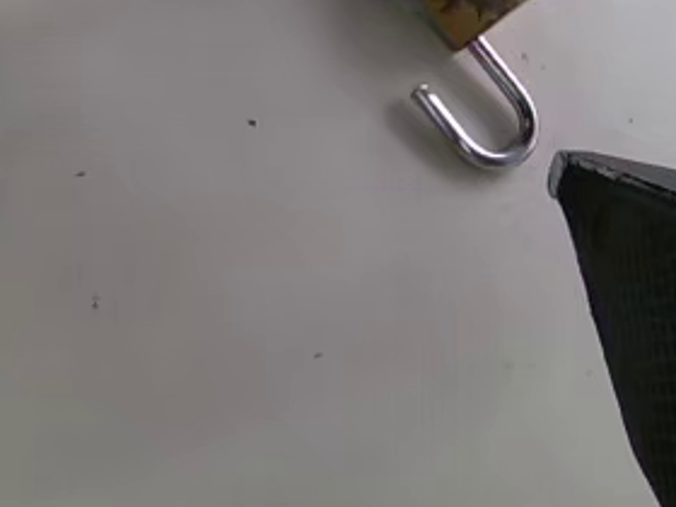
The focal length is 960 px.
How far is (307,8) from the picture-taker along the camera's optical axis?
6.99 inches

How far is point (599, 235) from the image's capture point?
0.10 m

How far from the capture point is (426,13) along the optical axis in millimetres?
182

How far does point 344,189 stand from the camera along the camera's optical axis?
0.17m

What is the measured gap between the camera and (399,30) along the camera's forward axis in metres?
0.18

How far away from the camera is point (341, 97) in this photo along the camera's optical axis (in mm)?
176

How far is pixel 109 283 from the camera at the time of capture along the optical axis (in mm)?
150

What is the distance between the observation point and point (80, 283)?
148 mm

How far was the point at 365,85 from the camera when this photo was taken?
17.8 cm

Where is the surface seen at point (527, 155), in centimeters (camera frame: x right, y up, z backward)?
(3.4, 1.8, -18.1)
